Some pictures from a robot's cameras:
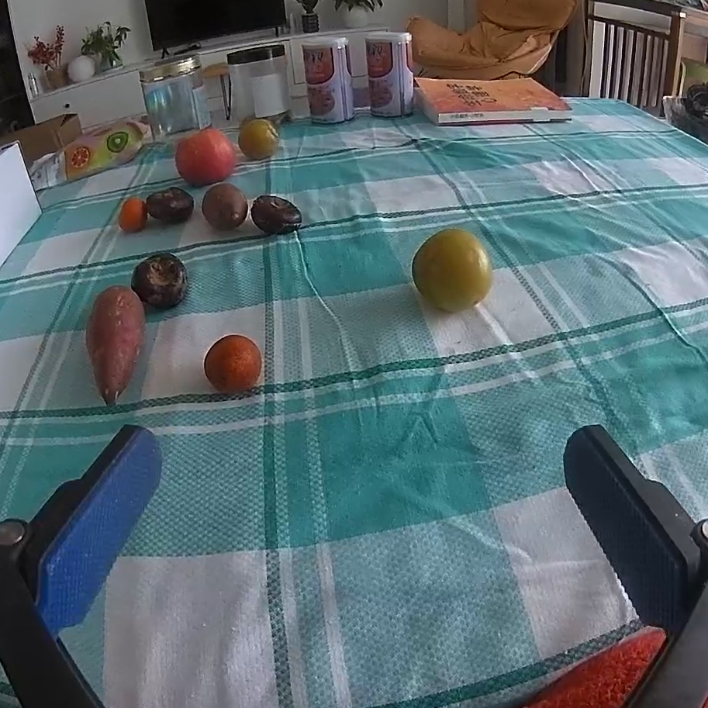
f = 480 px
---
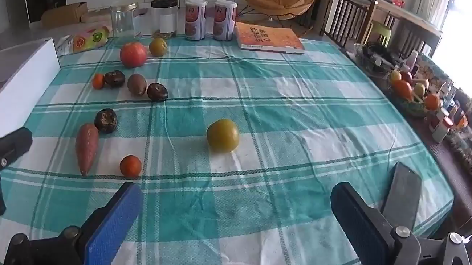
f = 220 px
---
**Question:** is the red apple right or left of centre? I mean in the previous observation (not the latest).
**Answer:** Left.

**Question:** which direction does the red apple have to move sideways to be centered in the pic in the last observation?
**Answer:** Right.

